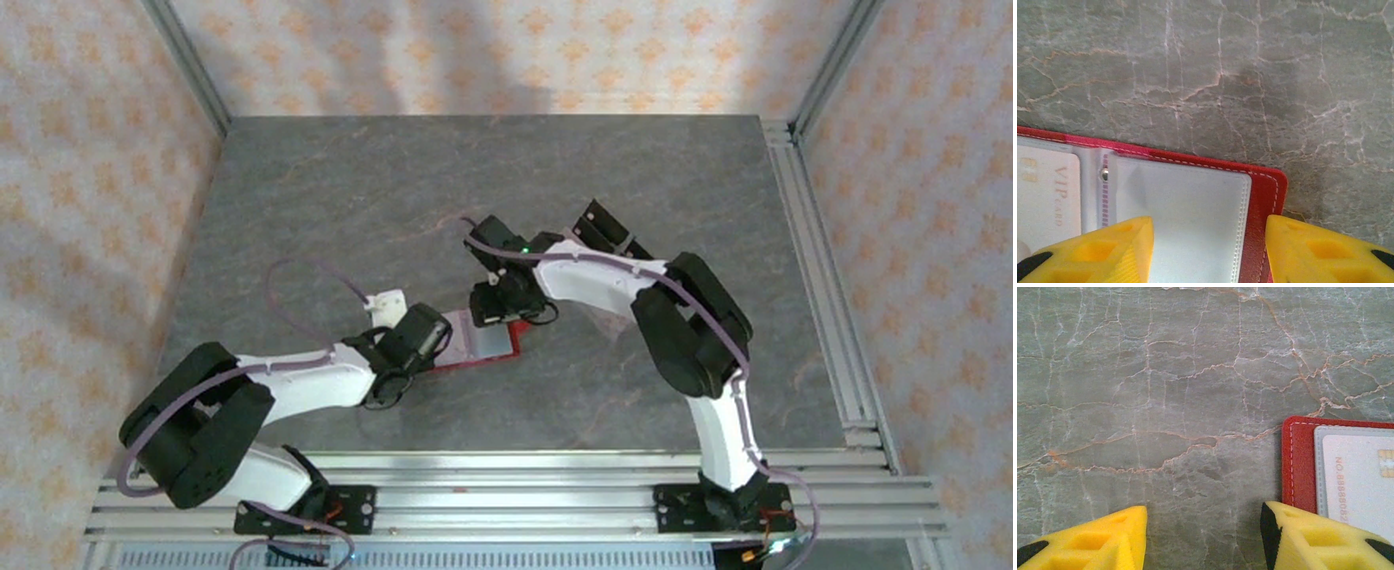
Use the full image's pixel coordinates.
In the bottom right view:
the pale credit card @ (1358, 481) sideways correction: right by 6cm
